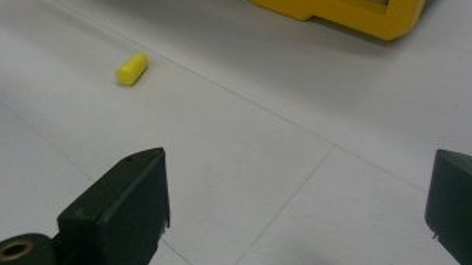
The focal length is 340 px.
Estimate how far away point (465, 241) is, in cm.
8.1
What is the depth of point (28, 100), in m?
0.209
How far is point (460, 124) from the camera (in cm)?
18.8
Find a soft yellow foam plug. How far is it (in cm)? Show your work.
Location: (128, 71)
Edges: (119, 82), (145, 56)
Size in pixels = sqrt((145 - 119)**2 + (82 - 56)**2) = 37 px
Physical size ~ 2.5 cm
Distance from the camera = focal length * physical size / size in pixels = 340 * 2.5 / 37 = 23.0 cm
